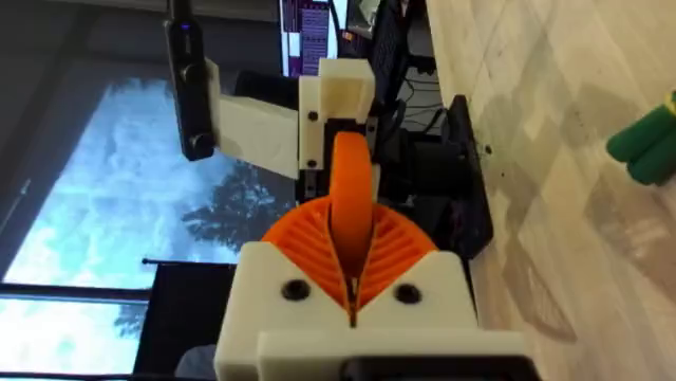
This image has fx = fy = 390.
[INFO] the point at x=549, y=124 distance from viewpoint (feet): 1.0
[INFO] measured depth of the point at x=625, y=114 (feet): 0.7
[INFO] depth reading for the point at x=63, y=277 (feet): 6.8
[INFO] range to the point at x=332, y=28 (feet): 6.1
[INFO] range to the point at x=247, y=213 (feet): 7.8
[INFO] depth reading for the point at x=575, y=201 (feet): 0.9
